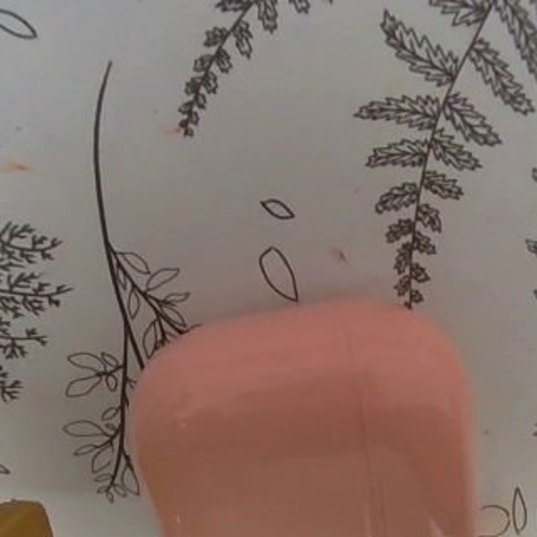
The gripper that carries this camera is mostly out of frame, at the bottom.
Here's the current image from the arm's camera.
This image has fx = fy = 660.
In the tool frame, what is the left/right and up/down move toward the pink charging case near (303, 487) in mm? Digits only. Positive means right and up.
(-2, 13)

